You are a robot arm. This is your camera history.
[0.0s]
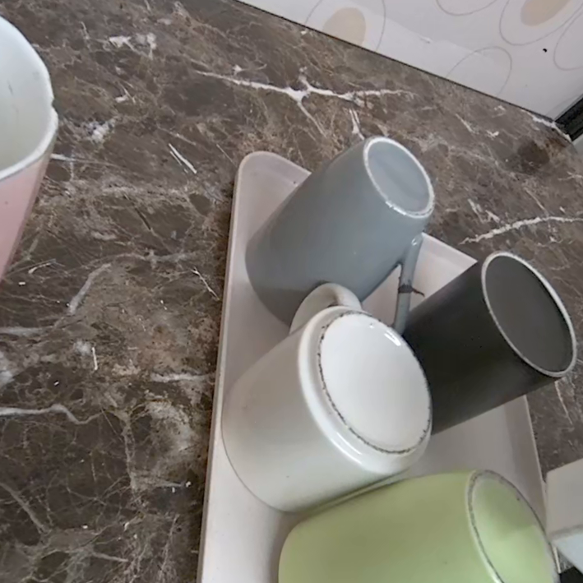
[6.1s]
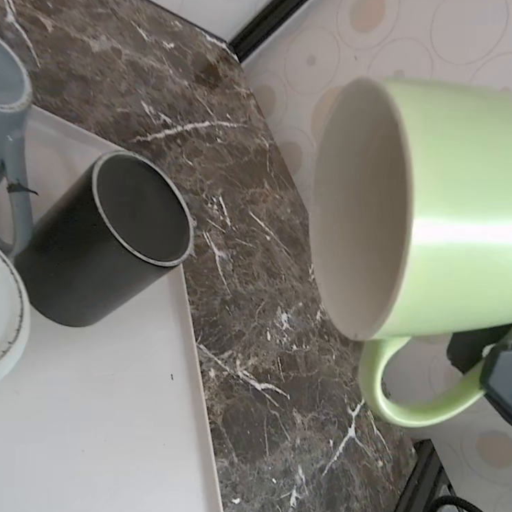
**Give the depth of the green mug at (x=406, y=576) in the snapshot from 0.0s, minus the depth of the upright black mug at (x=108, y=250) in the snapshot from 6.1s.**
-4.1 cm

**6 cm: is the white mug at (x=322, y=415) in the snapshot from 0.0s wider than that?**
yes

